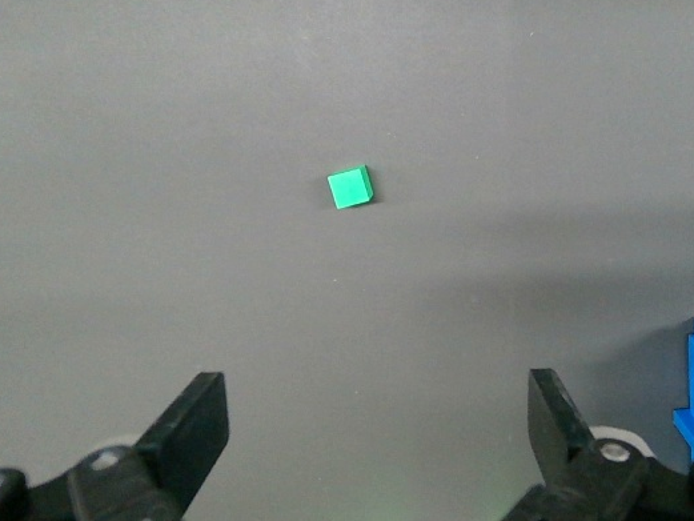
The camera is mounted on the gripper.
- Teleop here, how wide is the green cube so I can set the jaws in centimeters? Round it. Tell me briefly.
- Something like 4 centimeters.
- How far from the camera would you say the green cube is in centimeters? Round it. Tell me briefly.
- Maybe 53 centimeters.
